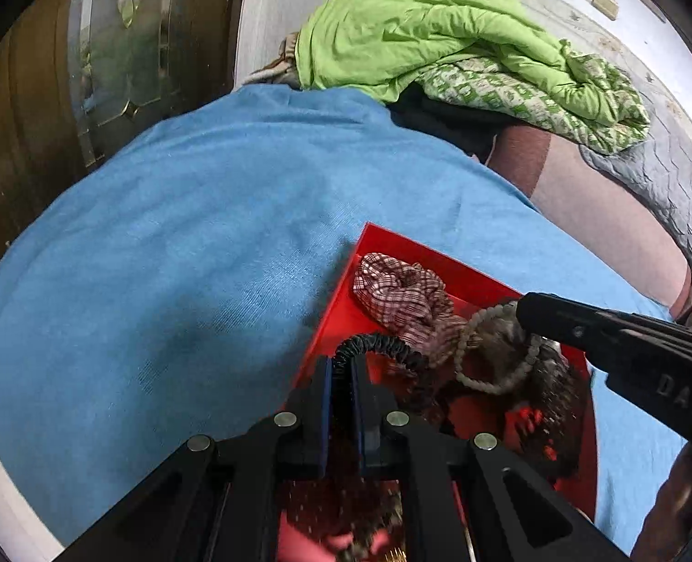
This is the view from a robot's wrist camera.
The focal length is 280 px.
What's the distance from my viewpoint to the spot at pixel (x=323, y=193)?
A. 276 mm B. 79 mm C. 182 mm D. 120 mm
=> A
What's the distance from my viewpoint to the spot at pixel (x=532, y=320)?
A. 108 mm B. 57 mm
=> A
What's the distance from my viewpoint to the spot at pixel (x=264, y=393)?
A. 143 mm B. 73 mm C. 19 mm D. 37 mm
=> A
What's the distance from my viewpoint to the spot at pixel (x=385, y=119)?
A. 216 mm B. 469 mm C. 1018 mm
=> B
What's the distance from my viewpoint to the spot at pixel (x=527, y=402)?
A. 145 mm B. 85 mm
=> A
